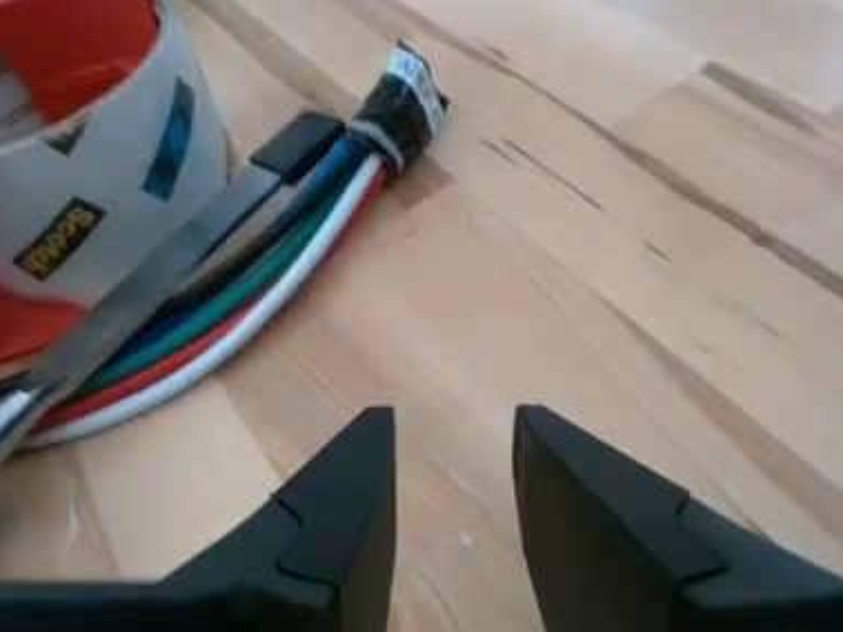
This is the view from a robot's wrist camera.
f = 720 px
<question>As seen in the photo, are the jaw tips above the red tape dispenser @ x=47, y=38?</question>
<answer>no</answer>
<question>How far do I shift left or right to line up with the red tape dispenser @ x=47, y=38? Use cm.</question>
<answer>left 11.4</answer>
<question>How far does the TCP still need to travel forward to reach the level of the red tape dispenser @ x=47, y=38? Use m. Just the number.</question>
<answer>0.138</answer>
